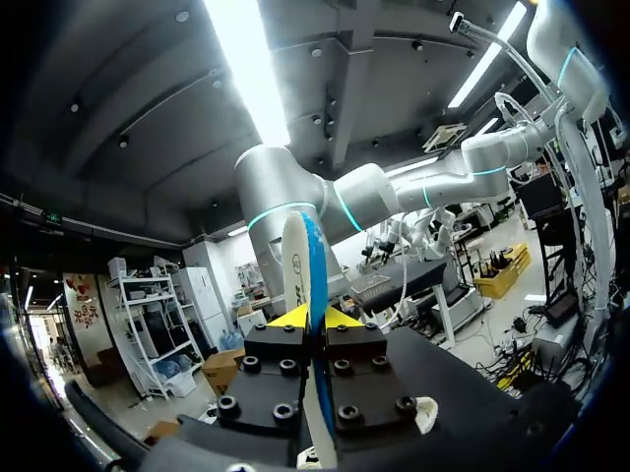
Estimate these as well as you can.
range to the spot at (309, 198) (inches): 10.7
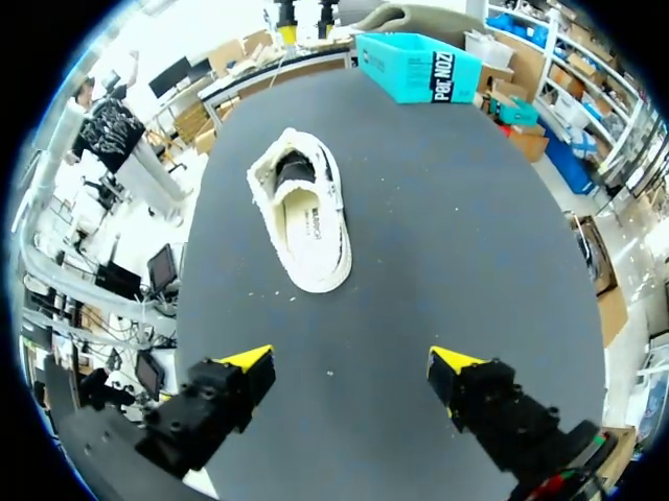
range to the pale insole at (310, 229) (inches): 10.3
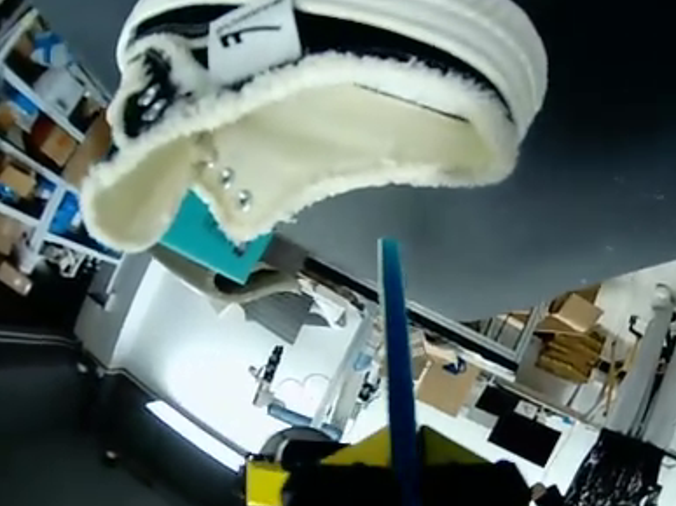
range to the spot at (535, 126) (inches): 5.6
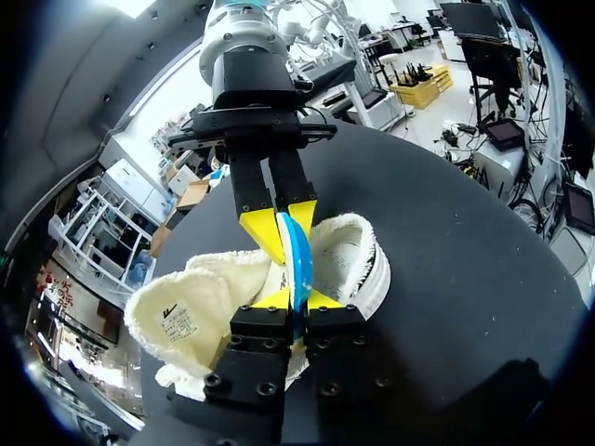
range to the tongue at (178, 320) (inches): 3.9
